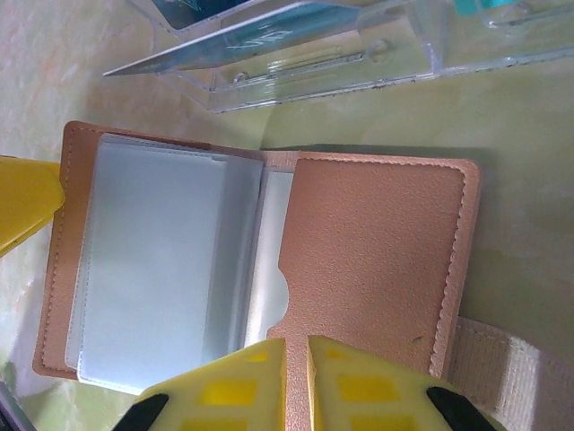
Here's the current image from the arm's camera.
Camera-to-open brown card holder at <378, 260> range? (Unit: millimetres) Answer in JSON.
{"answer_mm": 104}

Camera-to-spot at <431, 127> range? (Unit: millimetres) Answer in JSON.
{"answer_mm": 102}

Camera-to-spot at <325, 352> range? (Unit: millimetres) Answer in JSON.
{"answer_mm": 80}

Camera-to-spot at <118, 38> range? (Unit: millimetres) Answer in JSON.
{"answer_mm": 220}

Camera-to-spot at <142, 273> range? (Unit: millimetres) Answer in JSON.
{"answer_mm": 129}

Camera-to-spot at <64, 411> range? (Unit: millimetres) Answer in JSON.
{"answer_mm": 236}

